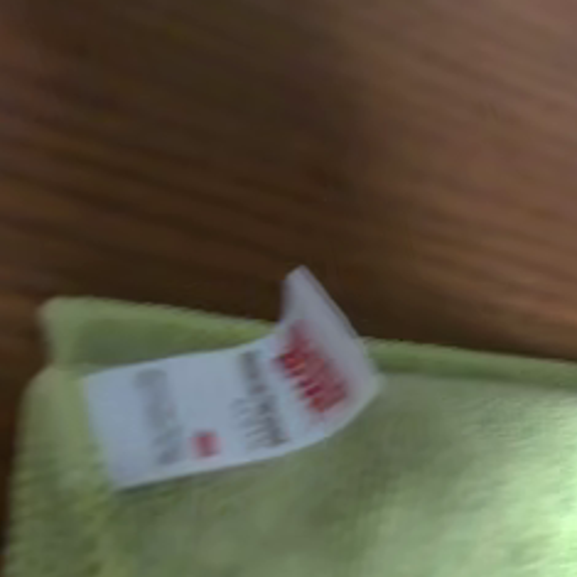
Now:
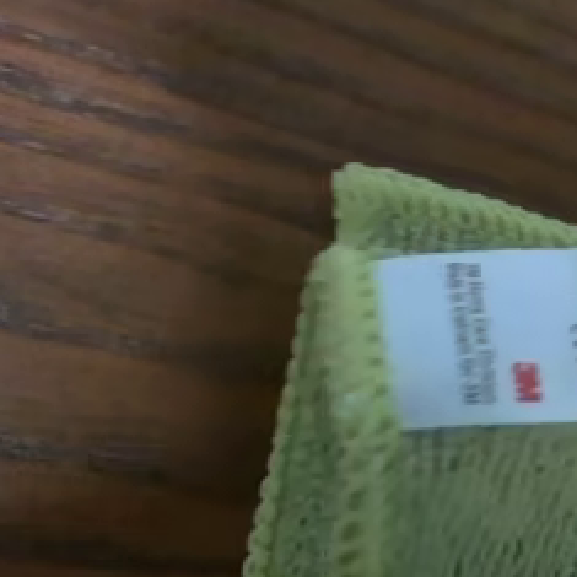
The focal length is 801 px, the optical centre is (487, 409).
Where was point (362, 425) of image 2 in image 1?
[85, 492]
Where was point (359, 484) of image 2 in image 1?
[90, 535]
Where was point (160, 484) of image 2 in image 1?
out of view
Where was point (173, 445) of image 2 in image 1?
out of view
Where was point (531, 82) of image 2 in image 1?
[234, 227]
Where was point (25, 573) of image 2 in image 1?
out of view
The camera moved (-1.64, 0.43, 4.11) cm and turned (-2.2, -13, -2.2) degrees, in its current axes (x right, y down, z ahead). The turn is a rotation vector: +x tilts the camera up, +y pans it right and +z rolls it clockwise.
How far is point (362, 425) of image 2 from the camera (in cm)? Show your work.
Match in image 1: (85, 492)
Lens distortion: small
With the camera's turn undone = (85, 492) rotated by (2.2, 13, 2.2) degrees = (291, 445)
Disparity in x = 291 - 362 = -71 px
Pixels from centre = 291 - 487 = -196 px
Depth = (focal length * move right - pixels from centre * move ahead) / disparity = (801 * (-1.64) - (-196) * 4.11) / (-71) = (-1313.64 - (-805.56)) / (-71) = -508.08 / (-71) = 7.2 cm
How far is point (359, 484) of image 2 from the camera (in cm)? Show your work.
Match in image 1: (90, 535)
Lens distortion: small
With the camera's turn undone = (90, 535) rotated by (2.2, 13, 2.2) degrees = (294, 484)
Disparity in x = 294 - 359 = -65 px
Pixels from centre = 294 - 487 = -193 px
Depth = (focal length * move right - pixels from centre * move ahead) / disparity = (801 * (-1.64) - (-193) * 4.11) / (-65) = (-1313.64 - (-793.23)) / (-65) = -520.41 / (-65) = 8.0 cm
